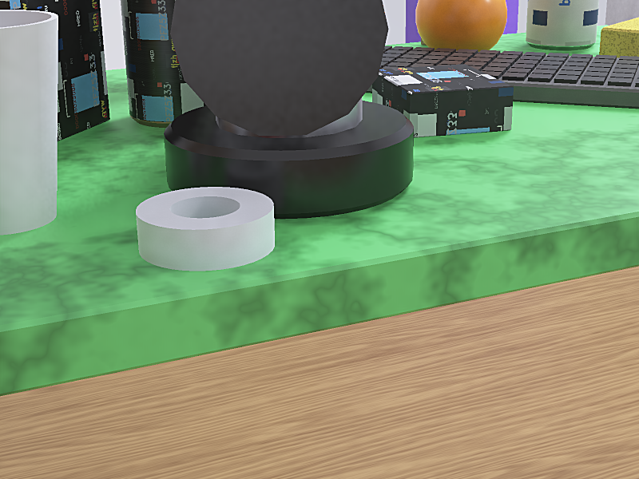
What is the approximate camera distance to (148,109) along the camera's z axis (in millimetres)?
684

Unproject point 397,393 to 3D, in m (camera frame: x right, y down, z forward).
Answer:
(0.161, 0.317, 2.096)

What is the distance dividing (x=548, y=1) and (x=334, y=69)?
0.517 m

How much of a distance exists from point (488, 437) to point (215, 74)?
61.12 inches

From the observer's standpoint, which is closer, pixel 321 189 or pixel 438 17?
pixel 321 189

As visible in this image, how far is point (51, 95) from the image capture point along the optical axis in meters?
0.484

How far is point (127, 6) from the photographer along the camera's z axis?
669 millimetres

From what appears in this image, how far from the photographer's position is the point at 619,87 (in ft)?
2.375

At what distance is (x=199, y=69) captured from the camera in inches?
19.24

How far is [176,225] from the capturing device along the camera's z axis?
440mm

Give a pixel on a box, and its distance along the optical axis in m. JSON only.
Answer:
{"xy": [446, 99], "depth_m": 0.649}

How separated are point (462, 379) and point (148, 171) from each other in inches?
64.69

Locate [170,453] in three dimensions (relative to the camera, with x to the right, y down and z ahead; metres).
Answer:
(-0.277, 0.398, 1.893)

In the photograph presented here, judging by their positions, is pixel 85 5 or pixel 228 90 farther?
pixel 85 5

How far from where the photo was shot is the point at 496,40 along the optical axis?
2.961ft

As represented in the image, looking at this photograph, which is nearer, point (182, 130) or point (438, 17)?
point (182, 130)

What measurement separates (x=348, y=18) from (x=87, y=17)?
0.855 feet

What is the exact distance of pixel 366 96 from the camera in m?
0.776
